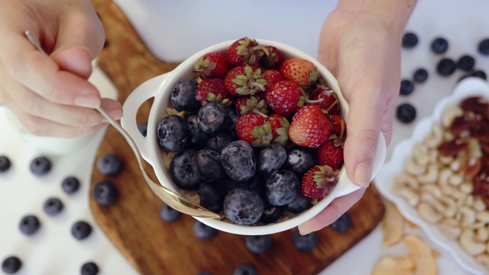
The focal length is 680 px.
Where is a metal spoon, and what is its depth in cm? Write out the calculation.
Location: (154, 186)
Endpoints: (24, 32), (218, 218)
Size in the image = √((218 − 24)² + (218 − 32)²) = 269 px
Actual size ≈ 15.4 cm
Distance from the camera = focal length × actual size ÷ size in the image = 680 × 15.4 ÷ 269 = 38.9 cm
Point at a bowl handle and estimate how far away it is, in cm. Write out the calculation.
Location: (135, 105)
Endpoints: (137, 148), (147, 80)
Size in the image = √((147 − 137)² + (148 − 80)²) = 69 px
Actual size ≈ 4.2 cm
Distance from the camera = focal length × actual size ÷ size in the image = 680 × 4.2 ÷ 69 = 41.4 cm
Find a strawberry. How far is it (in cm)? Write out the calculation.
Location: (309, 127)
Endpoints: (302, 146), (317, 105)
Size in the image = √((317 − 302)² + (146 − 105)²) = 44 px
Actual size ≈ 2.4 cm
Distance from the camera = focal length × actual size ÷ size in the image = 680 × 2.4 ÷ 44 = 37.1 cm
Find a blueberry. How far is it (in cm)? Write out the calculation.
Location: (238, 160)
Endpoints: (233, 141), (244, 180)
Size in the image = √((244 − 233)² + (180 − 141)²) = 41 px
Actual size ≈ 2.2 cm
Distance from the camera = focal length × actual size ÷ size in the image = 680 × 2.2 ÷ 41 = 36.5 cm
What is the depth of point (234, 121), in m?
0.40
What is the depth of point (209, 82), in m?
0.40
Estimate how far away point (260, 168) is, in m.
0.39
